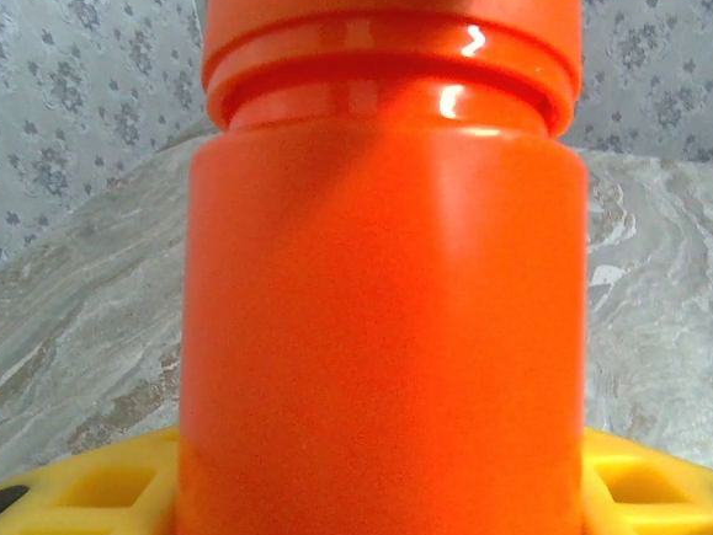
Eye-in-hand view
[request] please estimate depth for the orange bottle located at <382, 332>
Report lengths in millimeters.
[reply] The depth is 44 mm.
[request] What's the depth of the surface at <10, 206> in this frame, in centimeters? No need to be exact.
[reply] I'd estimate 45 cm.
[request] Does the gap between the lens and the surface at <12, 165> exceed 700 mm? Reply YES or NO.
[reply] NO
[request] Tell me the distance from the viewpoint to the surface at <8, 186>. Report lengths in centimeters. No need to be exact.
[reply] 44 cm from the camera.
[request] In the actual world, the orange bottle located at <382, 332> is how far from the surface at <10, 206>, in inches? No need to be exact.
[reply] My estimate is 21 in.
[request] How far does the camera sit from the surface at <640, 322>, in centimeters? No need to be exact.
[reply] 35 cm from the camera.
